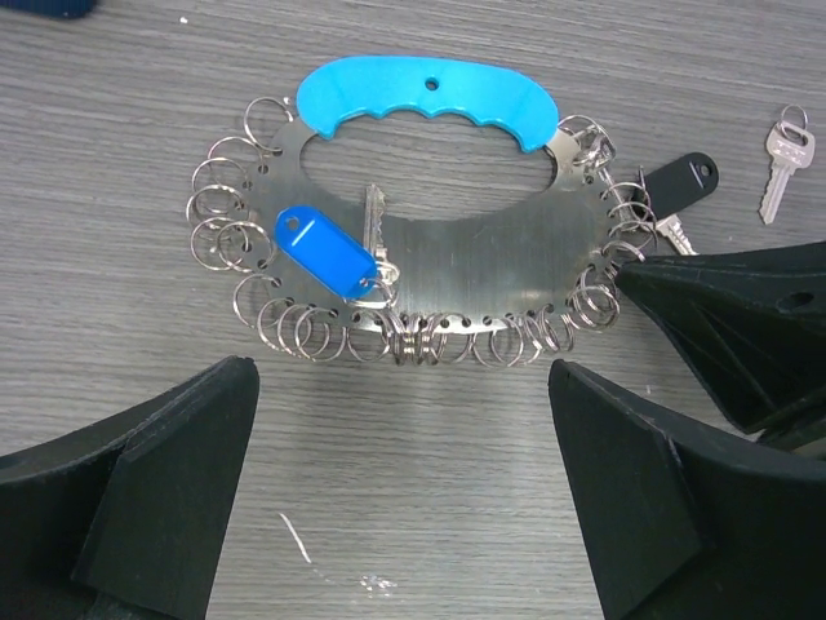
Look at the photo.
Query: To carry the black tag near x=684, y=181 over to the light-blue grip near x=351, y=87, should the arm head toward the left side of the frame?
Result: Yes
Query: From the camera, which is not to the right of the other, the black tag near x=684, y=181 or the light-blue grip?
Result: The light-blue grip
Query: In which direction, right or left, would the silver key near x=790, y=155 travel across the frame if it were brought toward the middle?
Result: Left
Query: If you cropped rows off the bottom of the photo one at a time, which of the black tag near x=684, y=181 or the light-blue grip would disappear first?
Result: The black tag
